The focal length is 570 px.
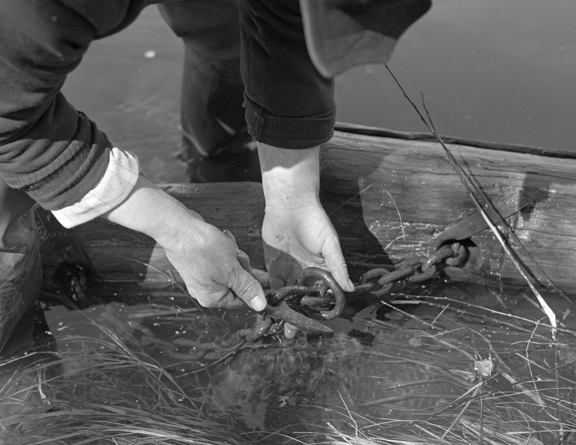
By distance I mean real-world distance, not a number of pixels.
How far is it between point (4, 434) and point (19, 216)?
925mm

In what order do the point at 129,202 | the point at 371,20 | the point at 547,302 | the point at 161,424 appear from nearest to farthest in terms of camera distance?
1. the point at 371,20
2. the point at 129,202
3. the point at 161,424
4. the point at 547,302

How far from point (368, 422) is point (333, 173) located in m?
1.15

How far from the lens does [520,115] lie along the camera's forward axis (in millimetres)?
4299

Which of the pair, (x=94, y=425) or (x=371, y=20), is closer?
(x=371, y=20)

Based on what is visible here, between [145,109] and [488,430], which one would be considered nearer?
[488,430]

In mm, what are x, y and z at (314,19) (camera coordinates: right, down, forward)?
(61, -470, 1322)

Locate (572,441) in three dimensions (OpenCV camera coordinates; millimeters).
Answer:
(1132, 873, 2265)

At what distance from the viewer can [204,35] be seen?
133 inches

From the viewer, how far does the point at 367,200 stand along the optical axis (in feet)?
9.23

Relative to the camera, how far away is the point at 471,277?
2.95 meters

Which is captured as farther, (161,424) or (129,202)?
(161,424)

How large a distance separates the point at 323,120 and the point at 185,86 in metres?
1.85

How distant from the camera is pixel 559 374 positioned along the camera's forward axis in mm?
2546

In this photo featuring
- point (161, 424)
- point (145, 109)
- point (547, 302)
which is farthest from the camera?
point (145, 109)

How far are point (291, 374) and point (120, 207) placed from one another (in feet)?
3.83

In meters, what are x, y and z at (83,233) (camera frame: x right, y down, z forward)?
(-1.00, 0.06, 2.77)

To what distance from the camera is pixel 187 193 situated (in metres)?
2.78

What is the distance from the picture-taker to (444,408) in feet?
7.78

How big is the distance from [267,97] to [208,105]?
1.63 meters

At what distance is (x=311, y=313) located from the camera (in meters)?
2.57

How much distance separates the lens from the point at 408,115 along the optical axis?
4.40 m

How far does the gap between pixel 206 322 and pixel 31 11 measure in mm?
1802
